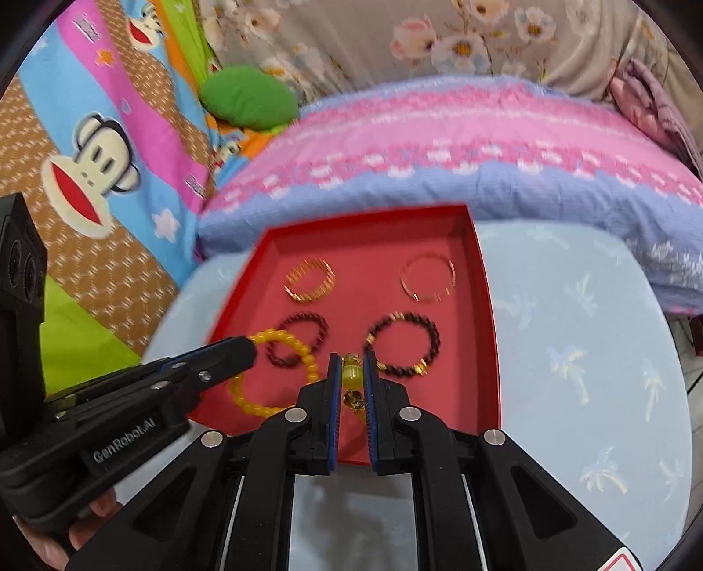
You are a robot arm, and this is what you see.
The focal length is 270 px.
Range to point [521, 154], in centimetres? 31.9 centimetres
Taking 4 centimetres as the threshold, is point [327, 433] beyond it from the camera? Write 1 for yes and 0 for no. 1
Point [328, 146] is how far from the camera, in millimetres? 502 millimetres
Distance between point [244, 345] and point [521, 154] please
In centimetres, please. 44.0 centimetres
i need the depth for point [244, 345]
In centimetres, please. 13.4 centimetres
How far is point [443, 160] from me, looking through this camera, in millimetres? 349 millimetres
